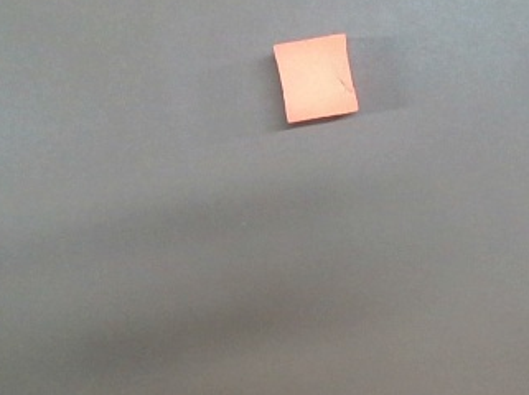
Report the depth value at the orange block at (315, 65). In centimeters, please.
51.2
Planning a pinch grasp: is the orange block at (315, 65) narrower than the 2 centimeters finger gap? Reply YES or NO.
NO
